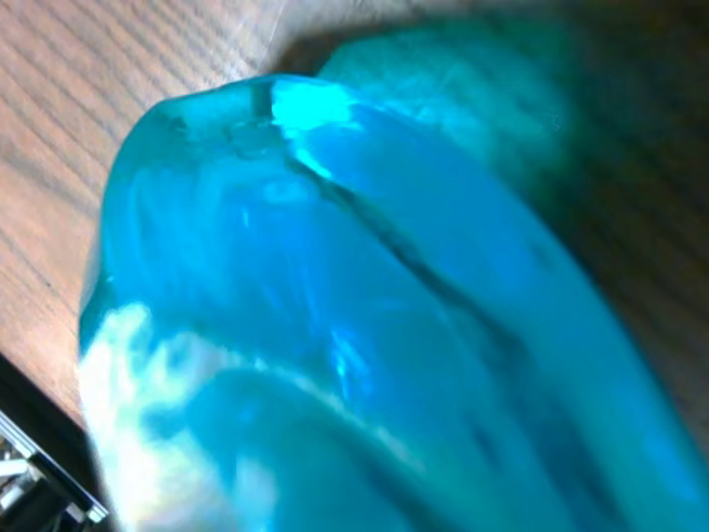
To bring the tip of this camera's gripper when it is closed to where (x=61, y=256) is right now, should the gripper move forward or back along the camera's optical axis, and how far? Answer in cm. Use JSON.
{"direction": "forward", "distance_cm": 5.5}

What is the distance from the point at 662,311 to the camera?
0.215 feet

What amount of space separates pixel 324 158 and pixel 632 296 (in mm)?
46

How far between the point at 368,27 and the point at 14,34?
8.7 centimetres

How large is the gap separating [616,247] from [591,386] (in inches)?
0.72

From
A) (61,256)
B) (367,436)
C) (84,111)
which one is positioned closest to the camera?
(367,436)

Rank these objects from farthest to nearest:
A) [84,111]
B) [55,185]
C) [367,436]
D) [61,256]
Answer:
[61,256] → [55,185] → [84,111] → [367,436]

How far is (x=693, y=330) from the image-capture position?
0.213 feet

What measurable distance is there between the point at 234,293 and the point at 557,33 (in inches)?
1.92

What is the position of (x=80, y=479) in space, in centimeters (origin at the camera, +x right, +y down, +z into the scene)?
(-15.2, 11.8, 25.5)

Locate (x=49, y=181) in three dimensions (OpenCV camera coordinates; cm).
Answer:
(-8.4, -2.3, 12.6)

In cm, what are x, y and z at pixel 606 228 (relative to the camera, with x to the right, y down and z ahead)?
(3.2, -0.5, 6.3)

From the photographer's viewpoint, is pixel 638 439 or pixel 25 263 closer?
pixel 638 439

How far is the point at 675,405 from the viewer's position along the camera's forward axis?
0.073 metres

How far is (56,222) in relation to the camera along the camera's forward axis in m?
0.138

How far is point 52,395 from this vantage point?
253mm

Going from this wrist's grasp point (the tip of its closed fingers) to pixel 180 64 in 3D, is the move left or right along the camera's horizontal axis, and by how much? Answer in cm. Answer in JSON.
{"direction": "left", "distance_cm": 2.5}

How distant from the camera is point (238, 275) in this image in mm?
62

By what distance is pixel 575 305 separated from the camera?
6.6cm

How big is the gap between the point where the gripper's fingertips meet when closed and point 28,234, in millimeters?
126

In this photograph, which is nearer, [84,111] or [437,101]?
[437,101]

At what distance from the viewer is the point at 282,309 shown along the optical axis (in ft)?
0.198

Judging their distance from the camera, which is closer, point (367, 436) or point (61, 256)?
point (367, 436)

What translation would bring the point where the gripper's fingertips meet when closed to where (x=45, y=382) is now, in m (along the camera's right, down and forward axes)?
(-0.160, 0.028, 0.151)

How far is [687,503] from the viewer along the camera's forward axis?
6.6 cm

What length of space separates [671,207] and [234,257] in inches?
2.11

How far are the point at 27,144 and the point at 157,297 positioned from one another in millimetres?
90
